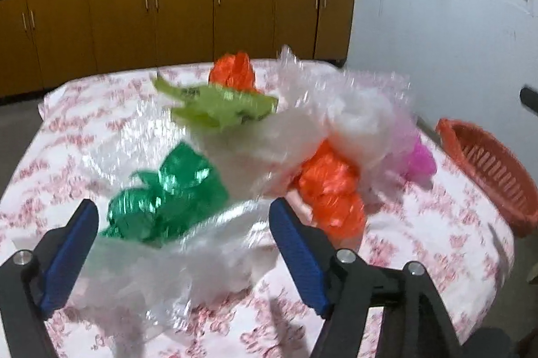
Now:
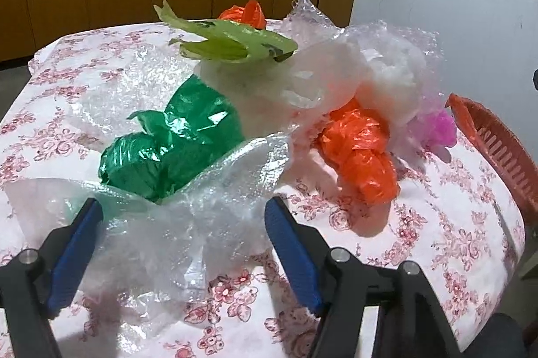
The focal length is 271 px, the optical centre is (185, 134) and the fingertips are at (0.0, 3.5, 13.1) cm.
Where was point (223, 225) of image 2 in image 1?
[209, 266]
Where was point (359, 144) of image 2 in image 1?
[327, 188]
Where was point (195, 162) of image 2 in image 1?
[185, 209]
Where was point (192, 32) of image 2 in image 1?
[180, 100]
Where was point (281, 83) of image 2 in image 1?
[256, 141]
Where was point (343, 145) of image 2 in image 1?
[314, 188]
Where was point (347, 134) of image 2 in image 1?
[318, 179]
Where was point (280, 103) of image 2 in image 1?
[256, 157]
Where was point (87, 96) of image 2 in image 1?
[95, 147]
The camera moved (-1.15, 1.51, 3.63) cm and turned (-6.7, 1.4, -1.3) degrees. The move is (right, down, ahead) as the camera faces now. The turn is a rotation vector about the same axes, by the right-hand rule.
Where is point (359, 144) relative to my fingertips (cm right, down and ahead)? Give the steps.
In image 1: (327, 188)
Lens distortion: too large to triangulate
Estimated depth ≈ 15.3 cm
Right of the camera ≈ 11.5 cm
Down from the camera ≈ 0.6 cm
Offset = (right, down, depth) - fingertips = (11.5, 0.6, 15.3) - (0.0, 3.5, 13.1) = (11.5, -2.9, 2.2) cm
Between the fingers? no
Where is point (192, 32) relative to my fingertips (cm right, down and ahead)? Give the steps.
In image 1: (180, 100)
Lens distortion: too large to triangulate
Estimated depth ≈ 14.7 cm
Right of the camera ≈ 0.4 cm
Down from the camera ≈ -5.8 cm
Offset = (right, down, depth) - fingertips = (0.4, -5.8, 14.7) - (0.0, 3.5, 13.1) = (0.4, -9.3, 1.6) cm
Between the fingers? no
